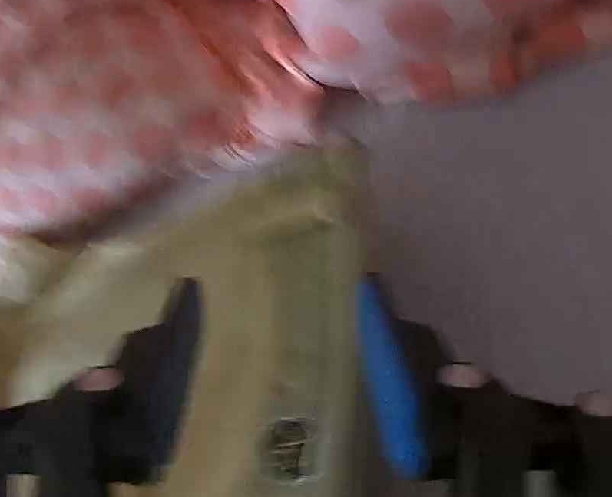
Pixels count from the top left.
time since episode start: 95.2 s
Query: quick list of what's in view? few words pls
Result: spotted pink-and-white fabric, tan fabric, gripper fingers, grey surface
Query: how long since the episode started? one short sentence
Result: It's been 95.2 s since the episode started.
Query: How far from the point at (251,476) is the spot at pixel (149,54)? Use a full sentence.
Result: The Euclidean distance from the spot at pixel (149,54) to the point at (251,476) measures 10.6 in.
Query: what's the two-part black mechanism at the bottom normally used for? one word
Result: Gripping
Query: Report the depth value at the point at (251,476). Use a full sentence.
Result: In camera coordinates, the point at (251,476) has a depth of 6.2 in.
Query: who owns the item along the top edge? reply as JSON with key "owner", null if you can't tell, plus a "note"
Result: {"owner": null, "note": "can't tell who owns it from a photo"}
